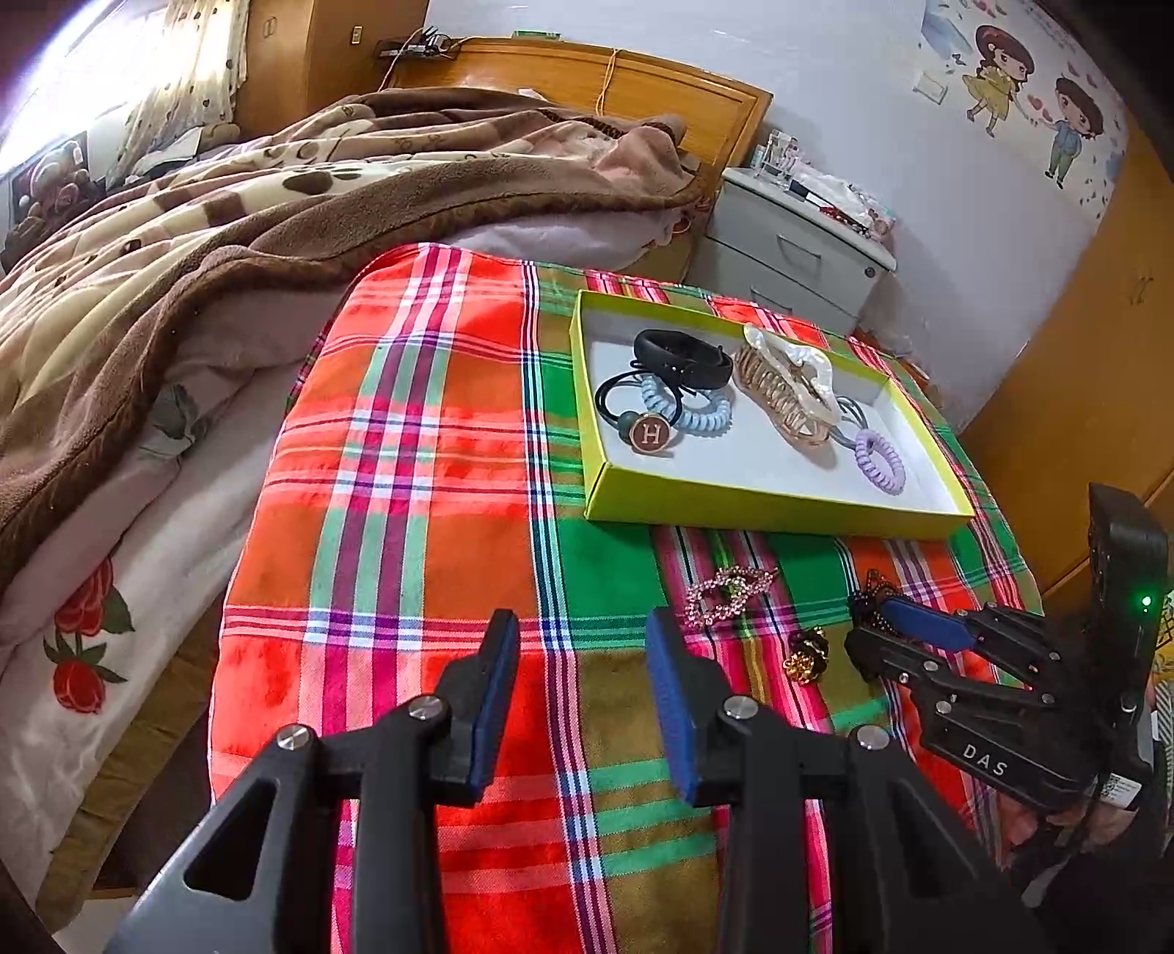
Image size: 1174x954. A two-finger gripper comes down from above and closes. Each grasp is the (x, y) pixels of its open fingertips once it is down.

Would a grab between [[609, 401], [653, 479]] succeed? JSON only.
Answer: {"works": true}

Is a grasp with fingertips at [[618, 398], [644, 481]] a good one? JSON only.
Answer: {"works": true}

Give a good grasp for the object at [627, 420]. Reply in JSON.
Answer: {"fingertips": [[635, 404], [644, 474]]}

